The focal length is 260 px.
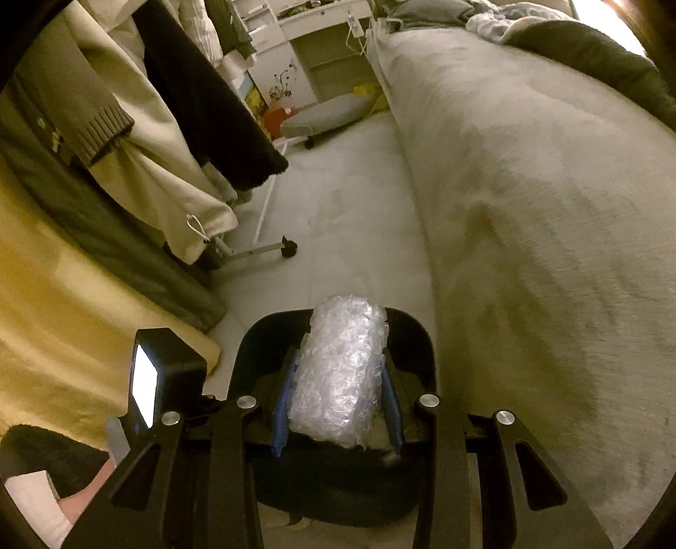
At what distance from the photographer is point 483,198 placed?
162 millimetres

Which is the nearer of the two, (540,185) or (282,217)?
(540,185)

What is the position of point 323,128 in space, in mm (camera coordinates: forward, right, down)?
(1022, -63, -706)

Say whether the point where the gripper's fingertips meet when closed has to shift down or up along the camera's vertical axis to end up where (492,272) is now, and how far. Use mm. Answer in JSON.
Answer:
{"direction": "up", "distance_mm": 45}

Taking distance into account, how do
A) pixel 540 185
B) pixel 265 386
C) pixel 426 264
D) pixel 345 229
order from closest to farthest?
pixel 265 386, pixel 540 185, pixel 426 264, pixel 345 229

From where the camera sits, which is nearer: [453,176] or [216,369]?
[453,176]

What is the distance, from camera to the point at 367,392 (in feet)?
0.274

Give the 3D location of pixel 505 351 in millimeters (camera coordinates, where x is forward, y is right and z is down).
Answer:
(130, 102, 41)

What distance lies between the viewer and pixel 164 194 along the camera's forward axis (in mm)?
336

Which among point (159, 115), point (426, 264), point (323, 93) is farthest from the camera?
point (323, 93)

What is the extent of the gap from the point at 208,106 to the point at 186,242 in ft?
0.832

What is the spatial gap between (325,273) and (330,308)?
0.558m

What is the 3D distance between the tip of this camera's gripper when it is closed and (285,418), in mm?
57

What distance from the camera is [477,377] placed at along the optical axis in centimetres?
16.6

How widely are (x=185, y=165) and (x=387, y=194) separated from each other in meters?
0.569

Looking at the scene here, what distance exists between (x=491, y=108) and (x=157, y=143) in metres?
0.439

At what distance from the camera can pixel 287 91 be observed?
1.184 metres

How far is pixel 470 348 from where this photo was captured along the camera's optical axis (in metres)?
0.186

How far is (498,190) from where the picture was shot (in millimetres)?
143

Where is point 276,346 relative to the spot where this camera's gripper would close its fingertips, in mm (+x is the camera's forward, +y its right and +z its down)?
(195, -79, 44)

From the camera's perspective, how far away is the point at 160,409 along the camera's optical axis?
3.96 inches

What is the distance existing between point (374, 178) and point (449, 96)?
0.597m

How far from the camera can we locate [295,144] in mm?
1141

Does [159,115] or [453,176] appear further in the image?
[159,115]

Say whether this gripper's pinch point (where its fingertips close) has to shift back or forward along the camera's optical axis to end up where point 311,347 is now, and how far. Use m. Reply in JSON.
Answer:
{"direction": "back", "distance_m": 0.031}

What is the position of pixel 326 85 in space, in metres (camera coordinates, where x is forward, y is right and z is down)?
(1.258, -0.065, -1.227)

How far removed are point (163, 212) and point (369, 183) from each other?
62.7 cm
